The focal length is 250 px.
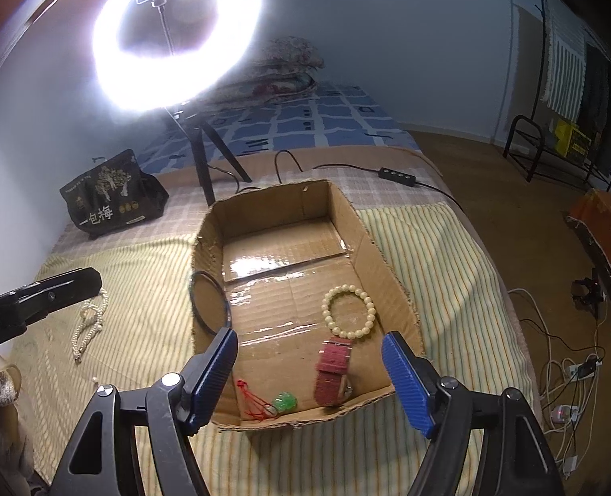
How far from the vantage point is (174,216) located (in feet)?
1.353

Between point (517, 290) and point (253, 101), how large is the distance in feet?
4.215

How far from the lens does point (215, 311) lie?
23.6 cm

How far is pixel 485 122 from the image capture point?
1341 mm

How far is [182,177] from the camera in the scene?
1.708 feet

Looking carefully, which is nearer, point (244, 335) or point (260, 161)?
point (244, 335)

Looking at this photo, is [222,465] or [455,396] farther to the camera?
[222,465]

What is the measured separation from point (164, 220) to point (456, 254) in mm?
486

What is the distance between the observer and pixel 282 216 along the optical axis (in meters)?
0.341

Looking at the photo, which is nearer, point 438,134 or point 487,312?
point 487,312

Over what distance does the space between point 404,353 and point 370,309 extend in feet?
0.500

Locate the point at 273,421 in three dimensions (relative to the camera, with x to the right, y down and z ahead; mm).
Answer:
(-26, 138, 160)

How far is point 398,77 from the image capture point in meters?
1.252

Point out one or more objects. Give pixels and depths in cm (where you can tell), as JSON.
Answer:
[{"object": "cream bead bracelet", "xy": [348, 310]}, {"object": "dark bangle", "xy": [210, 304]}, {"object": "red-strap watch", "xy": [332, 370], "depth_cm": 15.6}, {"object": "shallow cardboard box", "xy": [209, 244], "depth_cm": 28.6}, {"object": "green bead", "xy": [283, 401], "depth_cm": 18.7}]

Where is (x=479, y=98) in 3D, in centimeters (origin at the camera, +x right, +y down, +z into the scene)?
(126.2, -113.4, 121.6)

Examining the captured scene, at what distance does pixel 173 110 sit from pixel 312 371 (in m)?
0.423

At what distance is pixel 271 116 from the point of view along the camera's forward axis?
2.735 feet

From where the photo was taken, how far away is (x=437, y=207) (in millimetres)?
352
